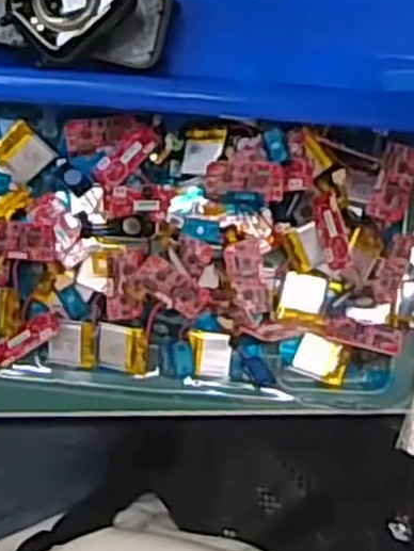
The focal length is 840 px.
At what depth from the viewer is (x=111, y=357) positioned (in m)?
0.332

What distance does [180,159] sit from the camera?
1.105ft

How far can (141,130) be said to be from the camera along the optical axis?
334 mm

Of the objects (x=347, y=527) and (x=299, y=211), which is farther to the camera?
(x=347, y=527)

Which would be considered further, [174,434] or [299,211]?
[174,434]

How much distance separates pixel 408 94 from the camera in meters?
0.339

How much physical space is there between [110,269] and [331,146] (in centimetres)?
9.7

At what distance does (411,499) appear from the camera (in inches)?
17.73

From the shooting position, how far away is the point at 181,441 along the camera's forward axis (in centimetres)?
48.4

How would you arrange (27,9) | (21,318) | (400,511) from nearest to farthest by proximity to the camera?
(27,9) → (21,318) → (400,511)

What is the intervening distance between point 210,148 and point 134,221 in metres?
0.042

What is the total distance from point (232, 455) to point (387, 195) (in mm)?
197

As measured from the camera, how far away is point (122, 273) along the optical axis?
31.9 cm

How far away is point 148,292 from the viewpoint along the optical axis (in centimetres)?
32.2

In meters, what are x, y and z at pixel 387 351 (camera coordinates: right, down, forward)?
(0.069, 0.029, 0.326)

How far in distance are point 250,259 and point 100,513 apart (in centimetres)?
23.0

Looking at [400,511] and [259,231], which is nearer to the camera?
[259,231]

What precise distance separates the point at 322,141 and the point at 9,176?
4.84 inches

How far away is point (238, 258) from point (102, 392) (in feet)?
0.261

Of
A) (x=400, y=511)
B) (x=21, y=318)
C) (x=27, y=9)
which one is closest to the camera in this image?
(x=27, y=9)

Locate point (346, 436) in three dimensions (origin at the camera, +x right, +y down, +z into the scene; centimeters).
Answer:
(7.5, 8.7, 45.8)

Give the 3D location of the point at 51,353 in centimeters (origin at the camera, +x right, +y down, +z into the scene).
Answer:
(-6.2, 3.1, 33.2)

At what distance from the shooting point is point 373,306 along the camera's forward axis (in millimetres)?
332
